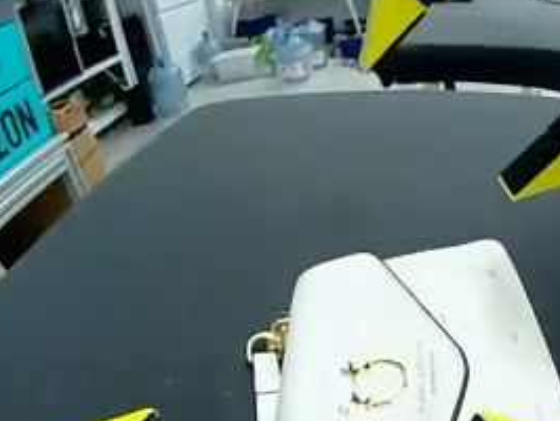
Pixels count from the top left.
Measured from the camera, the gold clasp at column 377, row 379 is 19.1 cm away.
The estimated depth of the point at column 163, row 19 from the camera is 381.9 cm.
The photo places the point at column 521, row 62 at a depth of 89.2 cm.
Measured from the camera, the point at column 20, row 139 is 90.2 cm away.
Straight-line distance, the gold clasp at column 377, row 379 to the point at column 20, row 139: 99.4 cm.
